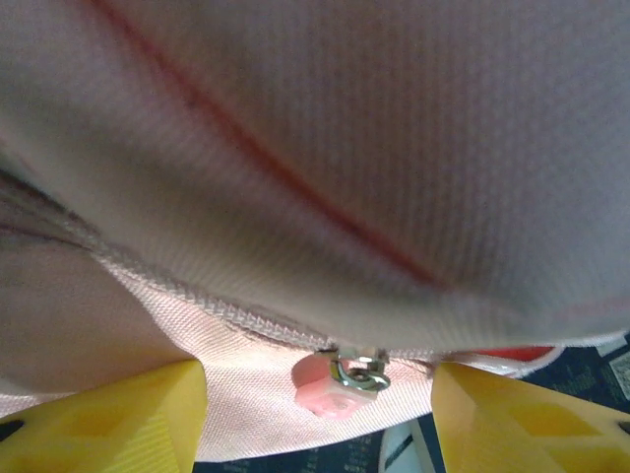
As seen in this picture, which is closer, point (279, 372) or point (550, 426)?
point (550, 426)

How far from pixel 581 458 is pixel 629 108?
0.053 meters

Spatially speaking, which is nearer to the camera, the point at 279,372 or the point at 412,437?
the point at 279,372

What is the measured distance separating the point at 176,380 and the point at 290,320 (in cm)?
2.7

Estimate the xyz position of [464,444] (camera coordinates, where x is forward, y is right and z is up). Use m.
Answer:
(0.077, 0.030, -0.041)

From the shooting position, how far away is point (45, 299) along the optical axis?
7.9 cm

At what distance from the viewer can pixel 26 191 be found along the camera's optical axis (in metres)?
0.066

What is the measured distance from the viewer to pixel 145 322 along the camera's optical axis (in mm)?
84

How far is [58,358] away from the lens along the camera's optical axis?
0.086 metres

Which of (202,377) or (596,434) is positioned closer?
(596,434)

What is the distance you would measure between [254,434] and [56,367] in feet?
0.181

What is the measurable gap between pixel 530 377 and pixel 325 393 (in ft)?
0.662

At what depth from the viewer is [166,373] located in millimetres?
82

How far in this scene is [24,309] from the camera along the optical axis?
0.260ft

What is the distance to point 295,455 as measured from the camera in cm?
18.9

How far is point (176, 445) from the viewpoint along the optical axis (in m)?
0.076

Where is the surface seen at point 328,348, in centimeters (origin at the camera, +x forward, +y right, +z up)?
(8.7, 0.3, -2.4)
